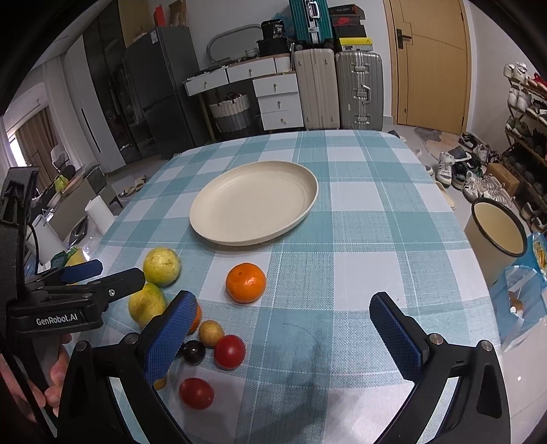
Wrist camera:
Q1. To hold on to the yellow-green fruit at (162, 262) with a single half-width crop, which side should I cut away, right or left?
A1. right

Q2. After a left-right flip of the image, is the yellow-green fruit at (162, 262) to the right or left of the round orange at (245, 279)?
A2. right

